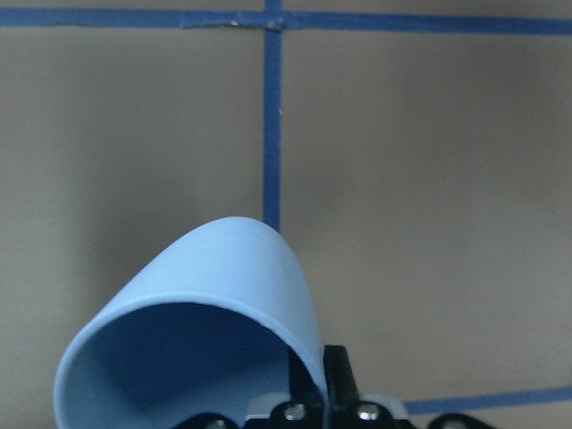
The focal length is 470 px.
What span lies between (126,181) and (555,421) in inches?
12.39

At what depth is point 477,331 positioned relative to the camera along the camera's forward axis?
295mm

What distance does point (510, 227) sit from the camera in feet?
0.93

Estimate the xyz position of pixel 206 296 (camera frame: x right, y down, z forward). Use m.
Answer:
(-0.023, 0.024, 0.137)

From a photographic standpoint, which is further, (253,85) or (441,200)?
(441,200)

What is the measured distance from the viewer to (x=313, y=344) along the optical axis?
0.15 metres

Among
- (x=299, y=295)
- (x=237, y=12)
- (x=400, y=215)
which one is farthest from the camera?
(x=400, y=215)

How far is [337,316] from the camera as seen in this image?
0.935ft

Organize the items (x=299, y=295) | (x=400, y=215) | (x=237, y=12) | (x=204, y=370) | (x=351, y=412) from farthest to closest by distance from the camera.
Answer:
(x=400, y=215) > (x=237, y=12) > (x=204, y=370) > (x=299, y=295) > (x=351, y=412)

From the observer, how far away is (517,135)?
10.71 inches

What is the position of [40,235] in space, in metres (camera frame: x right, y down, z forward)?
(-0.136, 0.011, 0.259)

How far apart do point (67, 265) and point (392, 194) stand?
18.9 centimetres

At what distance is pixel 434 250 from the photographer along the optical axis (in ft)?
0.93

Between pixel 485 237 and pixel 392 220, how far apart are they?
59 millimetres

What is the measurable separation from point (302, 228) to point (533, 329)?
0.537ft

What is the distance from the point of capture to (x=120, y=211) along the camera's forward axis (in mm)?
260

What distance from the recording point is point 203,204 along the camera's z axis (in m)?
0.26

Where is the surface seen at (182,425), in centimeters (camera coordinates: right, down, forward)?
(-2.4, 4.9, 10.9)

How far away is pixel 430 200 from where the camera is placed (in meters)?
0.28

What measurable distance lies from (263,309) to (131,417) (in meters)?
0.07

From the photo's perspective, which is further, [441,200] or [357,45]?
[441,200]

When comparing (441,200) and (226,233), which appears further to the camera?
(441,200)

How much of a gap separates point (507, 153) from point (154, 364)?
0.730 ft
